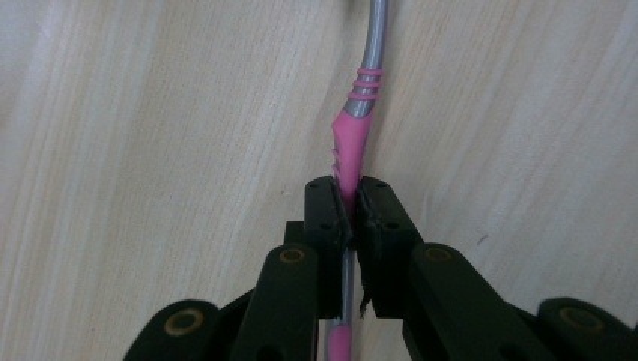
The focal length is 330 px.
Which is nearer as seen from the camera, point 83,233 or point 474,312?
point 474,312

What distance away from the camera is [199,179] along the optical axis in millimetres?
123

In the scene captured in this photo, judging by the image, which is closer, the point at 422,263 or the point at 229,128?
the point at 422,263

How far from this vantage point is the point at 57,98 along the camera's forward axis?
0.124 meters

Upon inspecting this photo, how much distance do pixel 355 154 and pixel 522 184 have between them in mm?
62

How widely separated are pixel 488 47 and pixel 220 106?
93 mm

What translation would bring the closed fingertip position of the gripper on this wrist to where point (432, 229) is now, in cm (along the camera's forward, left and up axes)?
(0.3, -3.1, -1.0)

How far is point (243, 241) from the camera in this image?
4.90 inches

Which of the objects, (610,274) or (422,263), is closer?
(422,263)

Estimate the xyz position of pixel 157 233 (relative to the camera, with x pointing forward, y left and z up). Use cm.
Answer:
(12.8, 6.4, -2.1)

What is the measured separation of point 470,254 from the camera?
116 millimetres

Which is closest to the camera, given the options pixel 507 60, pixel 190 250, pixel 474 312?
pixel 474 312

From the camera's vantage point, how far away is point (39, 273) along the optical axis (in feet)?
0.445

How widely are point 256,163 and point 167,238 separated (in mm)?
47

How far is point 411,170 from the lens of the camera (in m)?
0.114

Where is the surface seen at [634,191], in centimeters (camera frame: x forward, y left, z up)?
(10.8, -10.5, -0.4)

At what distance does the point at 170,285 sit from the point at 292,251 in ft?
0.272

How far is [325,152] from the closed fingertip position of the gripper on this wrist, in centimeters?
1.9

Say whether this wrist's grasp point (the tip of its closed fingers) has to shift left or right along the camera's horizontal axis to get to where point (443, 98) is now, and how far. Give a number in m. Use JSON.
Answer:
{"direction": "right", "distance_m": 0.032}

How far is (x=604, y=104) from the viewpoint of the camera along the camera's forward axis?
105 mm

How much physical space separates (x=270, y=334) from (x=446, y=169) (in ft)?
0.281

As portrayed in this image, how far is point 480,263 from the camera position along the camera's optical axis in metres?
0.116

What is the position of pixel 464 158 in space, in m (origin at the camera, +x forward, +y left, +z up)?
(0.112, -0.050, 0.008)

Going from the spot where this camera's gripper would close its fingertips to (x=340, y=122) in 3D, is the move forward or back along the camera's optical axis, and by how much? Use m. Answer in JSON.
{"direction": "back", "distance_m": 0.020}

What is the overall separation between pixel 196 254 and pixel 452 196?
0.098 metres

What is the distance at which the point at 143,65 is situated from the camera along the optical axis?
11.9cm

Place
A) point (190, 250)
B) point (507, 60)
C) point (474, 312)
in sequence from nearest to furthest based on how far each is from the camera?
1. point (474, 312)
2. point (507, 60)
3. point (190, 250)
